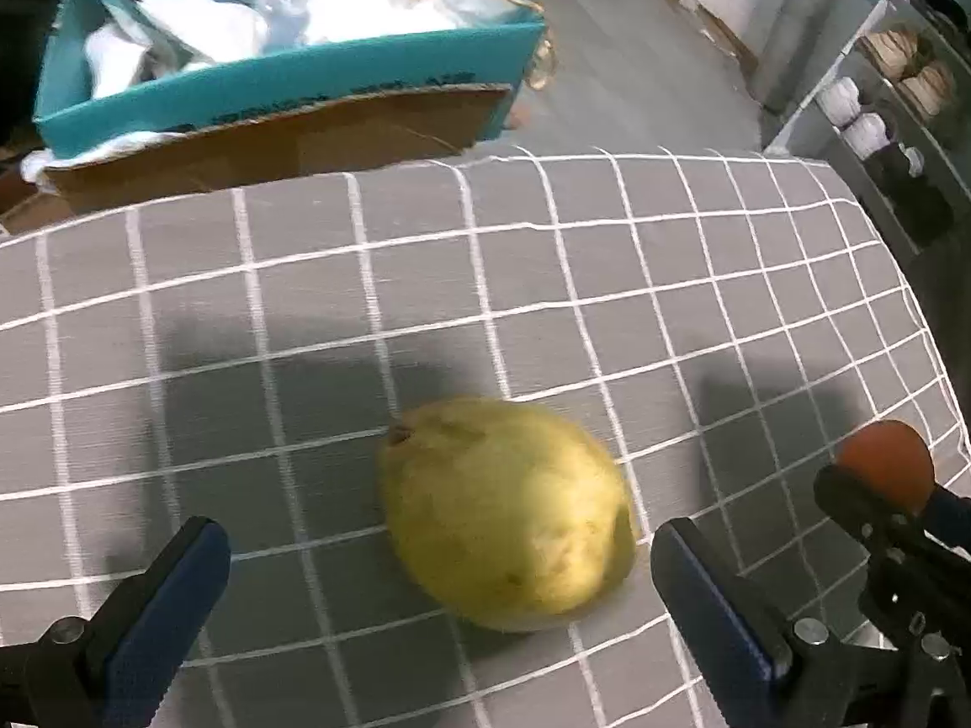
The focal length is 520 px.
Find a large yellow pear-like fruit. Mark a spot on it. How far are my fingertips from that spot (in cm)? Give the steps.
Where the fingertips would meet: at (436, 506), depth ≈ 13.1 cm
Large yellow pear-like fruit: at (508, 512), depth ≈ 11.5 cm
Forward = object depth − fingertip depth = 11.5 − 13.1 = -1.6 cm
Right of the fingertips ≈ 1.7 cm
Down from the fingertips ≈ -0.3 cm
Total distance = √(forward² + right² + down²) = √((-1.6)² + 1.7² + (-0.3)²) = 2.4 cm
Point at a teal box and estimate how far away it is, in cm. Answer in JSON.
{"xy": [274, 82], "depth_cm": 26.7}
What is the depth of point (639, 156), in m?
0.217
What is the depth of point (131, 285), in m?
0.159
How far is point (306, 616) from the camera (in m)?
0.148
